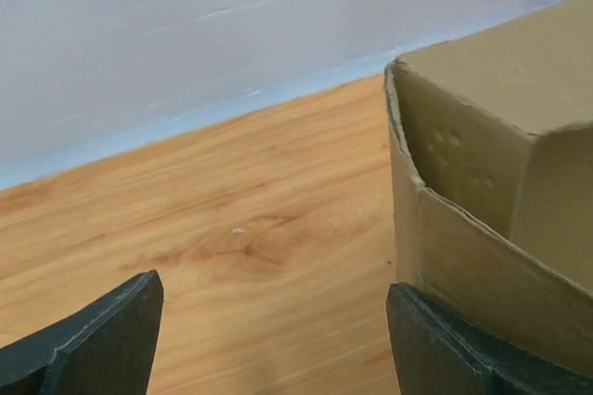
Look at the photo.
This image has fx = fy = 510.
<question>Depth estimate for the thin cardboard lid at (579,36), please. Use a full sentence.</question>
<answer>The distance from the camera to the thin cardboard lid at (579,36) comes out to 134 millimetres.</answer>
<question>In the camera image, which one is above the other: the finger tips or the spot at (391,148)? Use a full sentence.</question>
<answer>In the camera image, the spot at (391,148) is above the finger tips.</answer>
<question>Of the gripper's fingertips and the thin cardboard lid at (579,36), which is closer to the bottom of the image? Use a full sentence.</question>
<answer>The gripper's fingertips are nearer the bottom of the image than the thin cardboard lid at (579,36).</answer>
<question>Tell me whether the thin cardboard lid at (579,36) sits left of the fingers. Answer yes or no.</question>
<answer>No</answer>
